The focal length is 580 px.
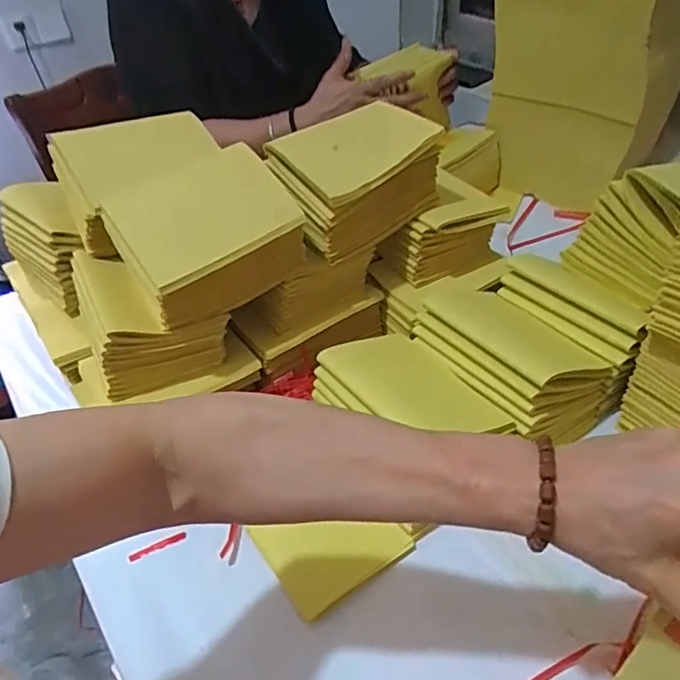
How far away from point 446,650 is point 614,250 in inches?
17.21

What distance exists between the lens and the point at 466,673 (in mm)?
433

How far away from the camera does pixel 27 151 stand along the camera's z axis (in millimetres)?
1709

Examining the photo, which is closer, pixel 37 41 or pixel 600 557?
pixel 600 557

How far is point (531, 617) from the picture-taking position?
45.5 centimetres

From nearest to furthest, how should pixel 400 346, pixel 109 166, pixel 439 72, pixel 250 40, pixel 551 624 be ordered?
pixel 551 624, pixel 400 346, pixel 109 166, pixel 439 72, pixel 250 40

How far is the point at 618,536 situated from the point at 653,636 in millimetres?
97

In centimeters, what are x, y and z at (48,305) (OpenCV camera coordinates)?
(-34.6, -4.1, 68.5)

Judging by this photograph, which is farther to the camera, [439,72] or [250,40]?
[250,40]

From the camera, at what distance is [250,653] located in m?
0.444

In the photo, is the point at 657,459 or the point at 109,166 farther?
the point at 109,166

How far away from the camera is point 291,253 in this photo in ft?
1.909

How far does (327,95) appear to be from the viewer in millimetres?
868

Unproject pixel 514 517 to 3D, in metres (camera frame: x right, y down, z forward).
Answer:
(0.086, 0.087, 0.284)

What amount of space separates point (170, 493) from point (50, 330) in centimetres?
49.9

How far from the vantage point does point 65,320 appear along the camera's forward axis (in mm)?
687

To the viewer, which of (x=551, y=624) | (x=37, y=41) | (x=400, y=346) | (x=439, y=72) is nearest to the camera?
(x=551, y=624)

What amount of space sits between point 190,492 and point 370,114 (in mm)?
507

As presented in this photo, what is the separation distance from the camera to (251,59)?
115.6cm

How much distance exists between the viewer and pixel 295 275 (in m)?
0.603

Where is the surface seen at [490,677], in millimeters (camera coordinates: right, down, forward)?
(112, 251, 429)

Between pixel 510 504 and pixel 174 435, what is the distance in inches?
6.61

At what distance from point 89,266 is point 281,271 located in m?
0.224
